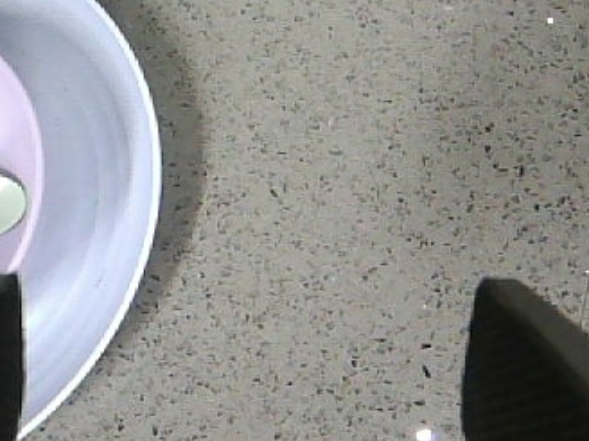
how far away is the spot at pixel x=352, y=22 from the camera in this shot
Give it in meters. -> 0.374 m
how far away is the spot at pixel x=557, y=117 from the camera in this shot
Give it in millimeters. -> 359 mm
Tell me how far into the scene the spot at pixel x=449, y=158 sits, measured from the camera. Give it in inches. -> 14.1 in
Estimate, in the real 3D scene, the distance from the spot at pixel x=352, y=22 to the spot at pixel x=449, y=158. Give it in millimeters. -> 72 mm
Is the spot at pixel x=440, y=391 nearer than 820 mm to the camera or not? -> Yes
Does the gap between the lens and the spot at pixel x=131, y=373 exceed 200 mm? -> Yes
